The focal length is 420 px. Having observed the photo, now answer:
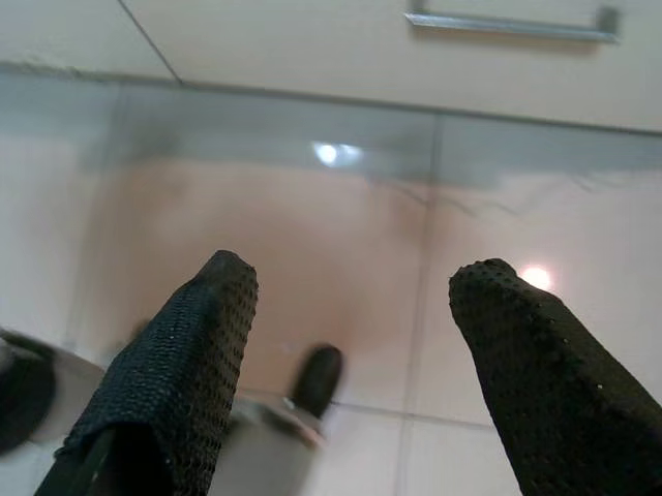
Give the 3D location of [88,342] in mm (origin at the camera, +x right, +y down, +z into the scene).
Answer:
(-409, 164, 698)

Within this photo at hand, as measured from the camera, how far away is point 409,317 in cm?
64.5

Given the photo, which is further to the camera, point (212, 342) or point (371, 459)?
point (371, 459)

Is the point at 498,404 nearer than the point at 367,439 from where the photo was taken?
Yes

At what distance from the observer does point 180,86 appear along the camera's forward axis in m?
0.769

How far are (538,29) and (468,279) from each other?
16.93 inches

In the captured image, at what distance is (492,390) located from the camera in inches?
3.24

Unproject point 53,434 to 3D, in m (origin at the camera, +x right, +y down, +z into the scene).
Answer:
(-0.206, 0.140, 0.307)

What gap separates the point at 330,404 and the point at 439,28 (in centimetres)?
52.2

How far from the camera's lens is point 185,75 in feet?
2.378

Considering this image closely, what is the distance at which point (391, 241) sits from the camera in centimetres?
66.5

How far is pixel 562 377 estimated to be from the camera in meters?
0.062

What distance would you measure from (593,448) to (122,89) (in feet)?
2.967

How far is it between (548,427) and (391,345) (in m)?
0.592

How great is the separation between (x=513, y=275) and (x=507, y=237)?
62.8cm

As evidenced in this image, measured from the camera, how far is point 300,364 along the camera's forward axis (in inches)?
25.15

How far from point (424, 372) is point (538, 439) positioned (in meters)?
0.601

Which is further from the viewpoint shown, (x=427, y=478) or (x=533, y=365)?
(x=427, y=478)

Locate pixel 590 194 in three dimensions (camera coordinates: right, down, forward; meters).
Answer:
(0.418, -0.081, 0.673)

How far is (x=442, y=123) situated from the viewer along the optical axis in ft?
2.247

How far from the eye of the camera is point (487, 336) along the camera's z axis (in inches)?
3.34
